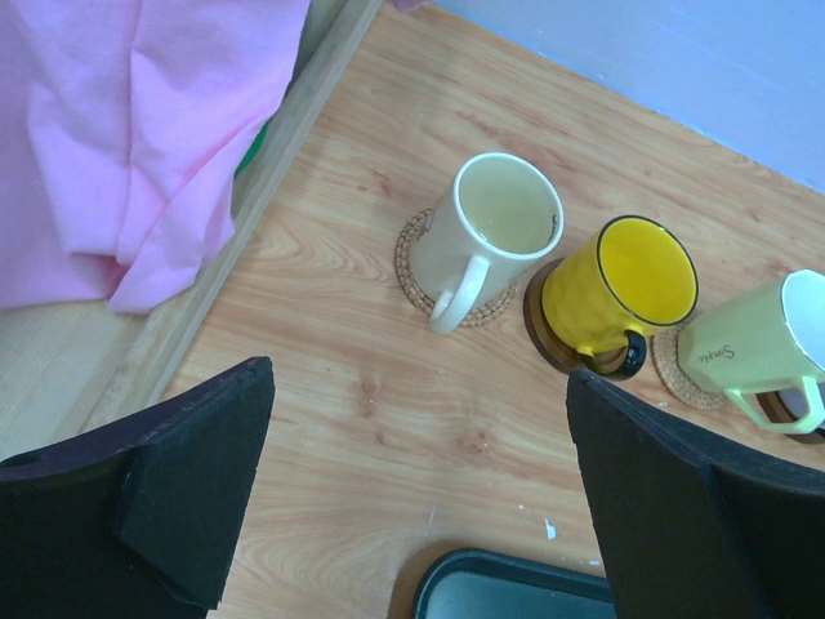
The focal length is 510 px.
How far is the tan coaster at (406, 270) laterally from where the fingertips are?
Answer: Left 15mm
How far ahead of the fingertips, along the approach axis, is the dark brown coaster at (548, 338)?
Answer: 172mm
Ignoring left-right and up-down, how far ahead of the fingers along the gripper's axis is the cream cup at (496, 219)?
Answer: 231mm
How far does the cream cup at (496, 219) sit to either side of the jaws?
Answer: Right 56mm
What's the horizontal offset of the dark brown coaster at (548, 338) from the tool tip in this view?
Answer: Right 102mm
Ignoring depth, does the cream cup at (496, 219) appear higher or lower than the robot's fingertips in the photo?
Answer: Higher
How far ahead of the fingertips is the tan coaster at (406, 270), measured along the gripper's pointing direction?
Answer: 203mm
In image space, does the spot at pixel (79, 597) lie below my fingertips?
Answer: Yes
